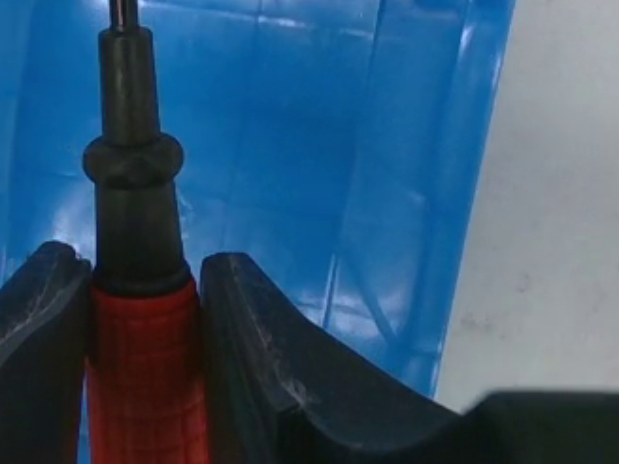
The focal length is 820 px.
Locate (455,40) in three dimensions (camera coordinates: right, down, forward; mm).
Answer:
(34, -45, 199)

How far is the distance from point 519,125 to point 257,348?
233 millimetres

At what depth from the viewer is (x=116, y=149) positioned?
118mm

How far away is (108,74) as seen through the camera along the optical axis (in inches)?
4.57

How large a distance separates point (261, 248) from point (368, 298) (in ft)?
0.169

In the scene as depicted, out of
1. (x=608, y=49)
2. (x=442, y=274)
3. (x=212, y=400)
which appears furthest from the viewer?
(x=608, y=49)

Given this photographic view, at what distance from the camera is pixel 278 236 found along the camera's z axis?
0.305 m

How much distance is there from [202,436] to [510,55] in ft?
0.859

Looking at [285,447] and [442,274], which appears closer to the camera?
[285,447]

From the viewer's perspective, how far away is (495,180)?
31.1 cm

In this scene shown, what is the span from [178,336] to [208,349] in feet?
0.108

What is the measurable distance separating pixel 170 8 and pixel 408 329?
0.144 metres

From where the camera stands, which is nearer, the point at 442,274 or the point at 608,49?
the point at 442,274

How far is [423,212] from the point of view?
212mm

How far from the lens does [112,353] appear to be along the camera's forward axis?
0.405 ft

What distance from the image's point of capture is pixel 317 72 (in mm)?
292

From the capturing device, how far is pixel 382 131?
275 millimetres

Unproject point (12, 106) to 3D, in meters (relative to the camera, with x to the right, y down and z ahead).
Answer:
(-0.108, -0.045, 0.283)

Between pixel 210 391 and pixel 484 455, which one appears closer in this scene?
pixel 484 455

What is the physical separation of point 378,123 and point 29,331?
0.657 ft

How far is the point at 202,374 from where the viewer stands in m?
0.087

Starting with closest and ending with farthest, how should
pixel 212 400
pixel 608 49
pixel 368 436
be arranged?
pixel 368 436 < pixel 212 400 < pixel 608 49

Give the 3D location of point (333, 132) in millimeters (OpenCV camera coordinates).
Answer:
(7, -36, 297)
